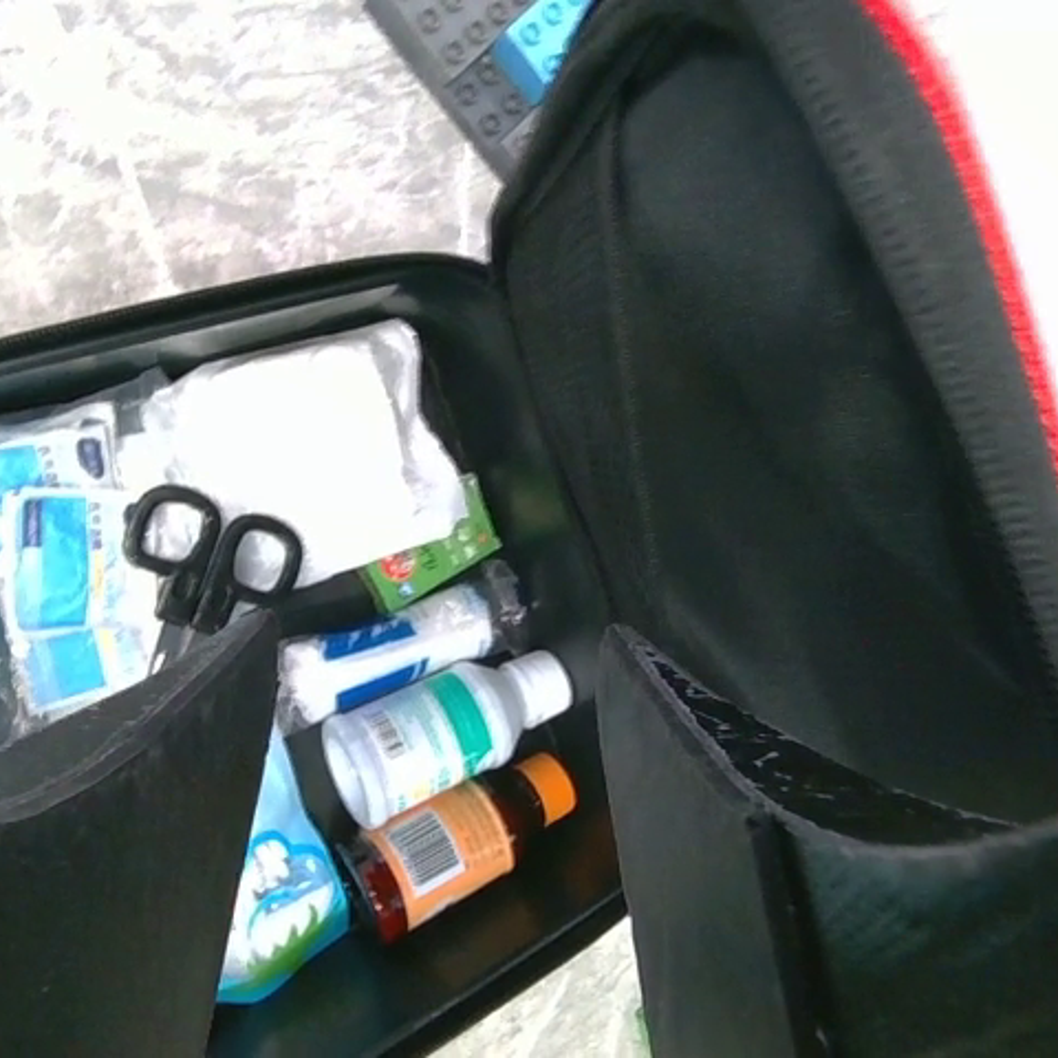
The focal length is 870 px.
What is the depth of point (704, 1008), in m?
0.08
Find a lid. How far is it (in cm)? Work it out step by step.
Position in the image: (554, 787)
Opposite edges: (535, 757), (565, 816)
Apparent size = sqrt((565 - 535)^2 + (816 - 757)^2) = 66 px
Physical size: about 2.7 cm
Depth = focal length * physical size / apparent size = 870 * 2.7 / 66 = 35.6 cm
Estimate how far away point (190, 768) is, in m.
0.10
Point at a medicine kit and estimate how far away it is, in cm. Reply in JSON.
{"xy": [717, 461], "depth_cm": 24.9}
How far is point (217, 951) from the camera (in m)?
0.12
